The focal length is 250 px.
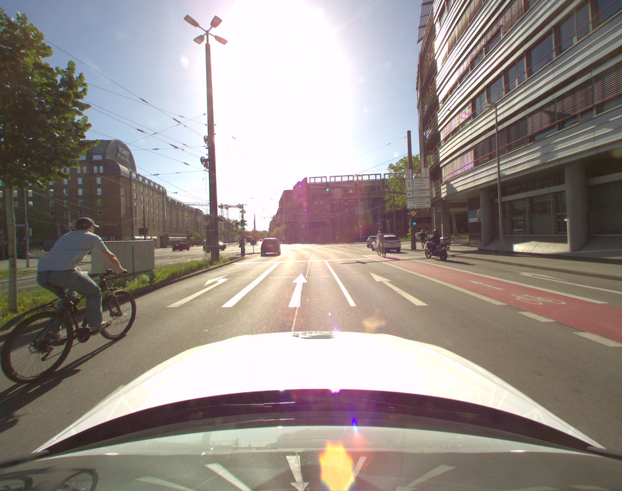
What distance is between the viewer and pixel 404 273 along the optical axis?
32.3ft

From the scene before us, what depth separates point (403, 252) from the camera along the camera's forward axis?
2114cm

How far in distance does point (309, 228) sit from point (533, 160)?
2654 inches

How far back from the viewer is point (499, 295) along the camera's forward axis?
20.5 ft

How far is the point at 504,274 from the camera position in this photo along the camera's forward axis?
913cm

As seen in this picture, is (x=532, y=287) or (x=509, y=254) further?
(x=509, y=254)

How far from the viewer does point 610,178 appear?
10436 mm

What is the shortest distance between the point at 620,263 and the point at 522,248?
471 centimetres

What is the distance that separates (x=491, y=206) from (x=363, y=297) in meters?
15.9

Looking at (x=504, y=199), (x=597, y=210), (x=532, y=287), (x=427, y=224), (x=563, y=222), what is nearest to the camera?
(x=532, y=287)

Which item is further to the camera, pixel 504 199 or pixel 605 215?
pixel 504 199

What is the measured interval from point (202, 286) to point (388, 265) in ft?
27.6

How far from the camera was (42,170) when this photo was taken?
5.17 meters

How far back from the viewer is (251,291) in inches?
286

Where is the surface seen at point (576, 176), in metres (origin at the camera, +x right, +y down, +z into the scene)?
(11.79, -3.04, 11.26)

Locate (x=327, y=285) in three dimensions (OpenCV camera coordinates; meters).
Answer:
(0.49, 1.22, 7.96)

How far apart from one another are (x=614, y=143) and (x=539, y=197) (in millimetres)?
5153

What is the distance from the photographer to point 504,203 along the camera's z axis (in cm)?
1710

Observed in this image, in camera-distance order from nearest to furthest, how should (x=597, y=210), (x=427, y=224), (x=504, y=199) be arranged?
(x=597, y=210)
(x=504, y=199)
(x=427, y=224)

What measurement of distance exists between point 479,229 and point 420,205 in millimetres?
5233

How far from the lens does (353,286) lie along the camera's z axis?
764cm

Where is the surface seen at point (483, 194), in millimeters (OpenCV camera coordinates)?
(11824, -3433, 17355)
